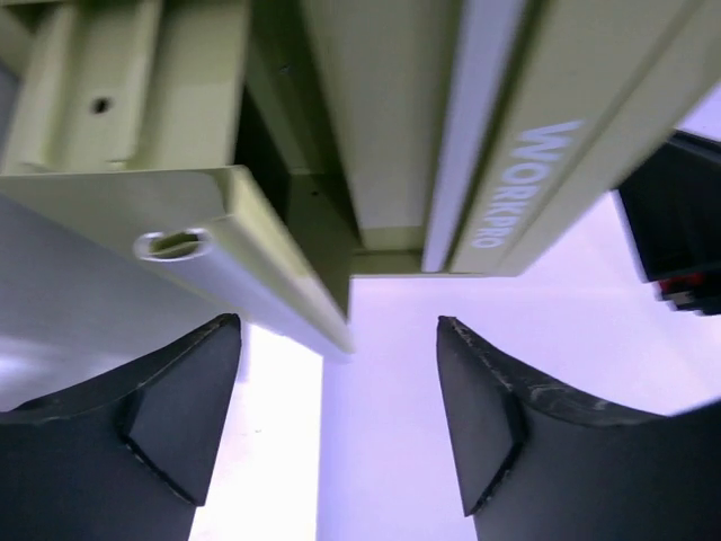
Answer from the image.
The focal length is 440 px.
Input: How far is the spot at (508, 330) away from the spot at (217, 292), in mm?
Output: That's roughly 608 millimeters.
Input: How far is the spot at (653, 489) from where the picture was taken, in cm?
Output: The depth is 4.6 centimeters.
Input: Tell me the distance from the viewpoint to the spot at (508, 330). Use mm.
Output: The spot at (508, 330) sits about 656 millimeters away.
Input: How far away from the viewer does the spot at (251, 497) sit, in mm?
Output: Its depth is about 323 millimeters.
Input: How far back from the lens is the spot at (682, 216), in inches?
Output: Looks like 8.4 inches.
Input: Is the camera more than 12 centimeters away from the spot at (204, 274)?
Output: nope
